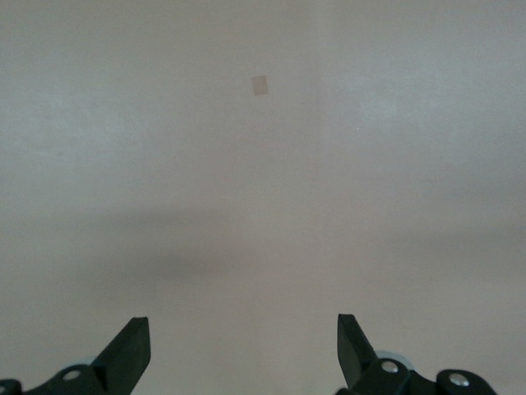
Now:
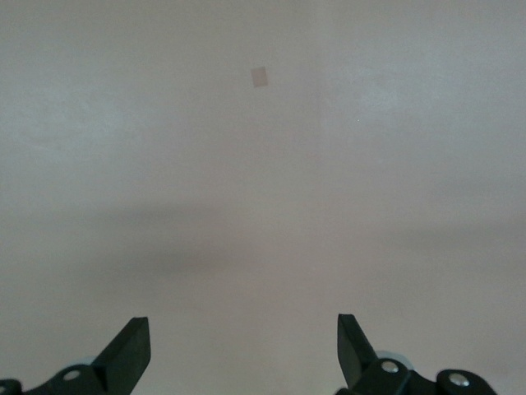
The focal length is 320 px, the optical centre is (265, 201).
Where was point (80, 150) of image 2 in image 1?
[82, 156]
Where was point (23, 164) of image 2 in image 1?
[24, 170]
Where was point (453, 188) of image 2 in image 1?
[452, 197]
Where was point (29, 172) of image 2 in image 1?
[31, 177]
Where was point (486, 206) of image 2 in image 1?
[484, 214]
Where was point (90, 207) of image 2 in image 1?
[91, 213]
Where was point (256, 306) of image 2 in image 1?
[254, 313]
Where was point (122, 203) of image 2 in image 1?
[123, 209]
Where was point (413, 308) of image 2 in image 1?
[412, 316]
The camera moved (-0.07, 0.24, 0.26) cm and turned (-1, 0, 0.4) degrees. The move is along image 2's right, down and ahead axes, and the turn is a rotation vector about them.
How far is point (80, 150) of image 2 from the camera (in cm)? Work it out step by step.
Match in image 1: (82, 156)
Lens distortion: small
Corrected for the turn = (82, 156) rotated by (1, 0, -0.4) degrees = (81, 152)
Shift in y = 152 - 150 = 2 px, too small to triangulate
Depth: about 54.2 cm
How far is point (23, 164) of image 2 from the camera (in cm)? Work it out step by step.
Match in image 1: (24, 170)
Lens distortion: small
Corrected for the turn = (24, 170) rotated by (1, 0, -0.4) degrees = (23, 166)
Shift in y = 166 - 164 = 2 px, too small to triangulate
Depth: about 54.7 cm
